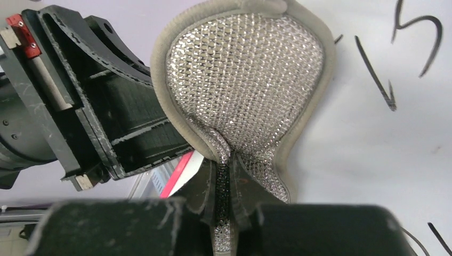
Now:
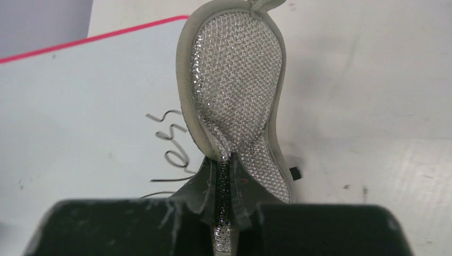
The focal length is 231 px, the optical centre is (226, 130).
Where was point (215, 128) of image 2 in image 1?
moved
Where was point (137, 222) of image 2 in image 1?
on the gripper
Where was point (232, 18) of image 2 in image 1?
moved
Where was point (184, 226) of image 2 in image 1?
on the gripper
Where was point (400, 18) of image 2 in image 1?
out of view
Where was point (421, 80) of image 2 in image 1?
out of view
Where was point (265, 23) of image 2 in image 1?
moved
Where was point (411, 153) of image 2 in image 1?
out of view
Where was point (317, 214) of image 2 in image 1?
on the gripper
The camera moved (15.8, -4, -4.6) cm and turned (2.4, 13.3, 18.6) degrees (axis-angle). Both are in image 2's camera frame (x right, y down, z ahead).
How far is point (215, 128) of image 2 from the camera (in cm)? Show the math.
In image 1: it moved, so can't triangulate
Depth by eye ≈ 14.0 cm
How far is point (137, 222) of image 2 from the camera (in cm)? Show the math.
In image 1: it moves with the camera, so can't triangulate
Depth by eye ≈ 3.2 cm
